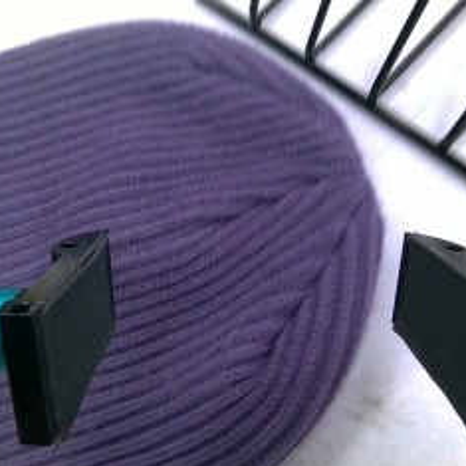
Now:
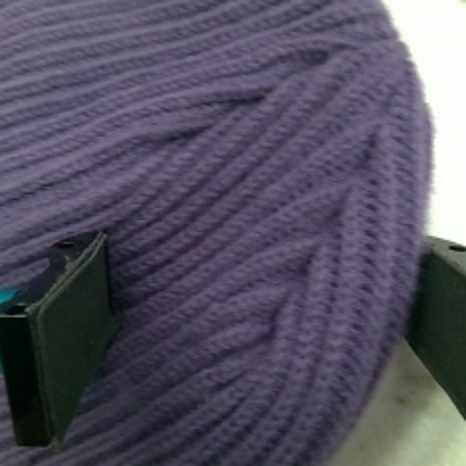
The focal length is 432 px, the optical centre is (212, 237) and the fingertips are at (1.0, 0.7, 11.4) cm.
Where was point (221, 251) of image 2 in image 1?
[243, 295]
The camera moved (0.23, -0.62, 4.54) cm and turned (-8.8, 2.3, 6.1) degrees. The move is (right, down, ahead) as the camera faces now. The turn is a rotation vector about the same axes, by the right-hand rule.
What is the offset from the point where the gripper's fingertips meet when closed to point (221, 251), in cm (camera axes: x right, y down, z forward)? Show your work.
Same point in image 1: (243, 295)
Lens distortion: small
With the camera's turn undone = (243, 295) rotated by (8.8, -2.3, -6.1) degrees = (228, 226)
Disparity in y = 226 − 251 = -25 px
Pixels from centre = 226 − 237 = -11 px
Depth = (focal length × move down − pixels from centre × move ahead) ÷ disparity = (432 × (-0.62) − (-11) × 4.54) ÷ (-25) = (-267.84 − (-49.94)) ÷ (-25) = -217.9 ÷ (-25) = 8.7 cm
Right of the camera = (x − centre x) × depth ÷ focal length = (221 − 212) × 8.7 ÷ 432 = 0.2 cm
Down from the camera = (y − centre y) × depth ÷ focal length = (251 − 237) × 8.7 ÷ 432 = 0.3 cm
From the fingertips = (right, down, depth) − fingertips = (0.2, 0.3, 8.7) − (1.0, 0.7, 11.4) = (-0.8, -0.4, -2.7) cm
Would the fingertips close on that exact spot? maybe
